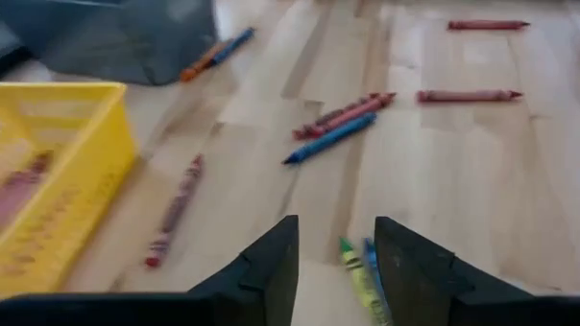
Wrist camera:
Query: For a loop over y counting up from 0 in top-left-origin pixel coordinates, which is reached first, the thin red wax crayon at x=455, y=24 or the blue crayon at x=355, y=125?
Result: the thin red wax crayon
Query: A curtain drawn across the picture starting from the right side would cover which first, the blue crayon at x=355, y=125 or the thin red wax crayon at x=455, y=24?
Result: the thin red wax crayon
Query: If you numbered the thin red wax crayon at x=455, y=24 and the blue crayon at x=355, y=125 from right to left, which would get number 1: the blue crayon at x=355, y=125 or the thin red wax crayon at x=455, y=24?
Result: the thin red wax crayon
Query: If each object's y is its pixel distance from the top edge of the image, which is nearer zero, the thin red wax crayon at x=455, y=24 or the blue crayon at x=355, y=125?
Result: the thin red wax crayon
